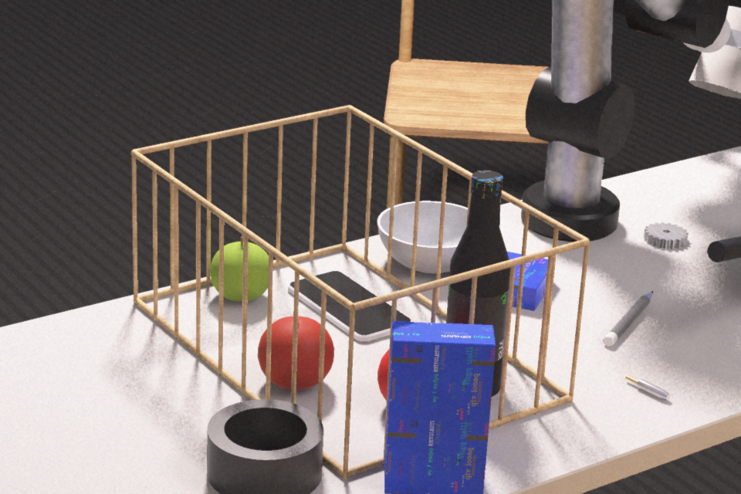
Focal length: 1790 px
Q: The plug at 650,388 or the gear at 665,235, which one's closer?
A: The plug.
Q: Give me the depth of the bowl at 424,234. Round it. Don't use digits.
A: Two hundred eleven centimetres.
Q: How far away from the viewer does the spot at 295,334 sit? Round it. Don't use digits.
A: One hundred sixty-seven centimetres.
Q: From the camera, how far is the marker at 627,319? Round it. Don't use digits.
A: One hundred ninety-five centimetres.
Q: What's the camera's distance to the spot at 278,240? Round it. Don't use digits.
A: Two hundred four centimetres.
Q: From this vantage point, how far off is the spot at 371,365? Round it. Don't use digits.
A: One hundred eighty-five centimetres.
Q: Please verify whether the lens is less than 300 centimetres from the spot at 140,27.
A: No.
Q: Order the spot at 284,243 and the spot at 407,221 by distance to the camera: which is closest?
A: The spot at 407,221.
